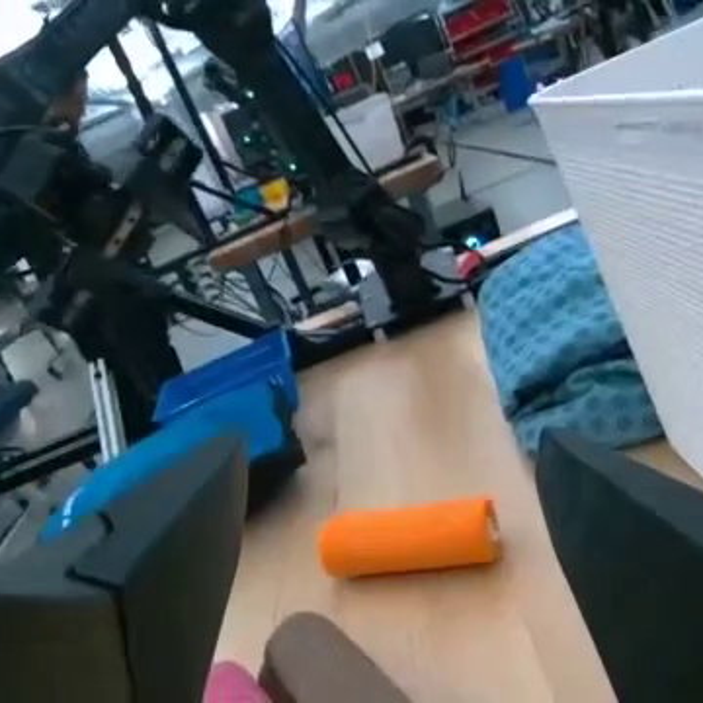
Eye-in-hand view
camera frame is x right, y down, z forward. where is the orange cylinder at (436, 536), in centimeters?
(5.3, 10.5, 35.4)
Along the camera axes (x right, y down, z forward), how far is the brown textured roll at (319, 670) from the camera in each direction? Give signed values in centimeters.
(-1.0, 14.8, 28.9)
